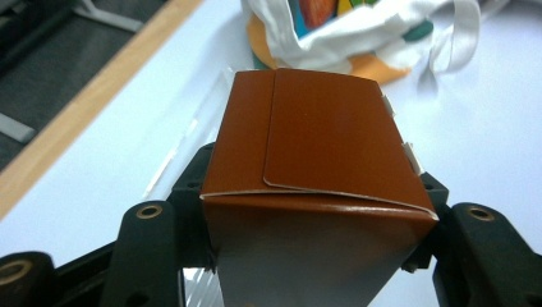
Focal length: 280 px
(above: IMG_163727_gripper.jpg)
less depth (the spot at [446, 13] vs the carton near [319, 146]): The carton near [319, 146].
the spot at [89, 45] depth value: 146 cm.
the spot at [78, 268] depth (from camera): 7 cm.
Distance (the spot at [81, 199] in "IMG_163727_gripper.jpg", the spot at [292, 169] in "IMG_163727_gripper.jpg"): 32 cm.
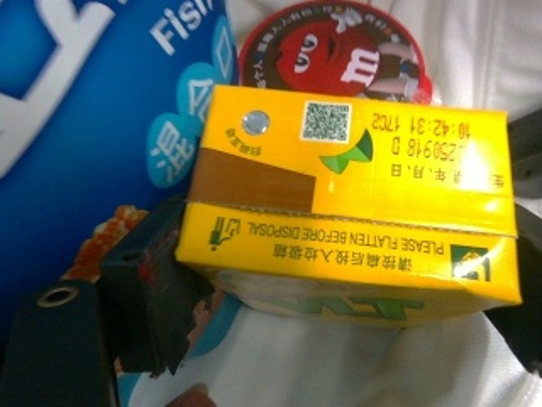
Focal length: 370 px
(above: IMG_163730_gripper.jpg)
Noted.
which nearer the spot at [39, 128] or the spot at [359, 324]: The spot at [39, 128].
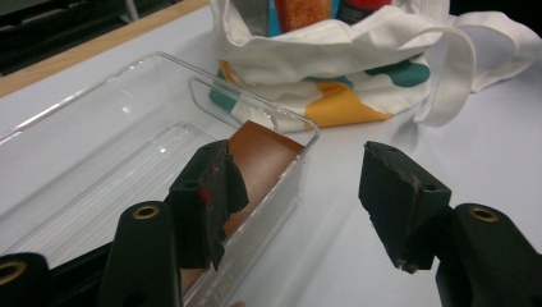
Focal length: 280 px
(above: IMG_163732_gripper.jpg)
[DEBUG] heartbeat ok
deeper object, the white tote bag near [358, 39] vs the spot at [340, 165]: The spot at [340, 165].
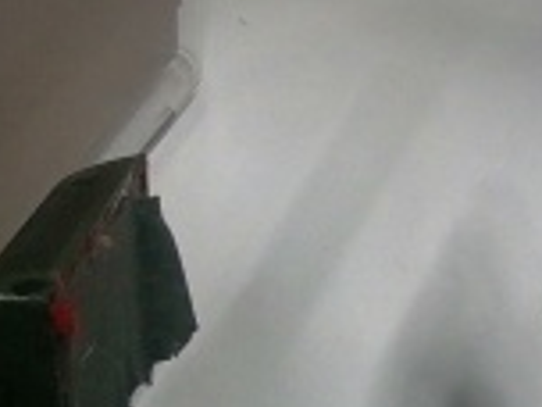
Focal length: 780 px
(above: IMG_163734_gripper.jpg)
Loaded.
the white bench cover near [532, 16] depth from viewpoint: 17 cm.
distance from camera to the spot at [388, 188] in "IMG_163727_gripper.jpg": 7 cm.
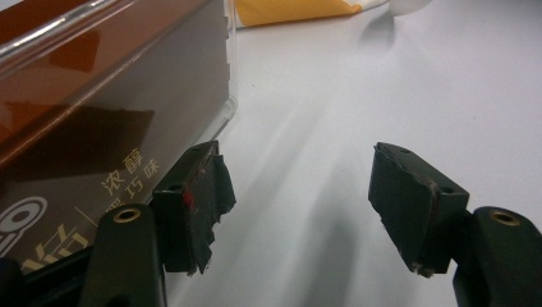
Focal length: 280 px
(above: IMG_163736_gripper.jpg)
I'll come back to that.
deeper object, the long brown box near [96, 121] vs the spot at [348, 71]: The spot at [348, 71].
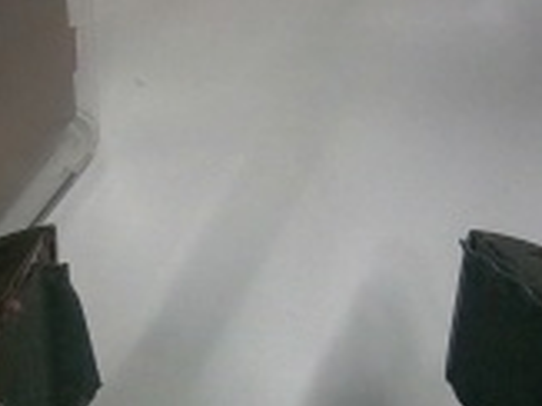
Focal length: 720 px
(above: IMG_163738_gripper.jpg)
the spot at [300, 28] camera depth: 18 cm.
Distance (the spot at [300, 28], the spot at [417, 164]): 5 cm.
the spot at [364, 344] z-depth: 13 cm.
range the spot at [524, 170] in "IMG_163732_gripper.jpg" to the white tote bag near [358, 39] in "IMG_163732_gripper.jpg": 20 cm.
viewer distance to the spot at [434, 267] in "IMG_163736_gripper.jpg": 7 cm.
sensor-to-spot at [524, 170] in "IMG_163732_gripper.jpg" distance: 25 cm.
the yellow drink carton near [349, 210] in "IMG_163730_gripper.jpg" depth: 7 cm.
